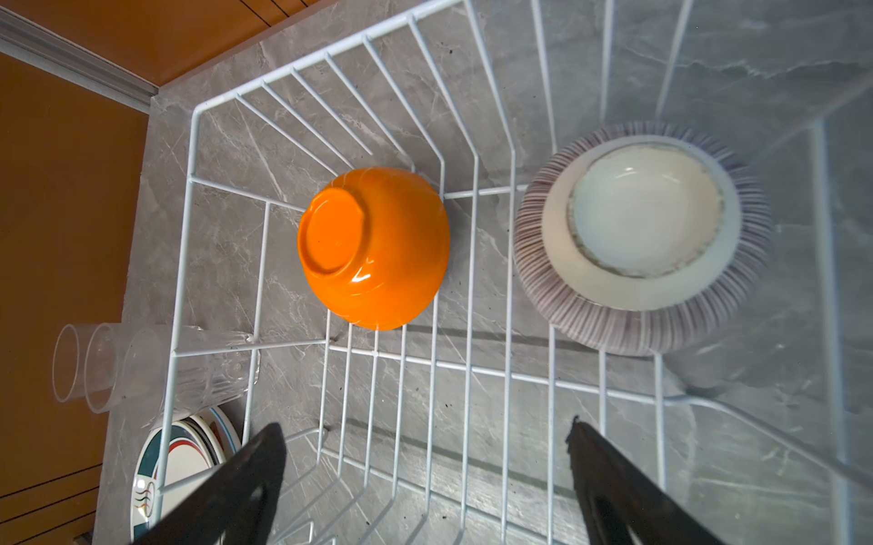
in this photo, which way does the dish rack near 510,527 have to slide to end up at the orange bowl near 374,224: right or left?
left

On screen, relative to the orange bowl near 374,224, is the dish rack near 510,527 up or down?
down

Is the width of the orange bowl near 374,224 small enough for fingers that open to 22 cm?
yes

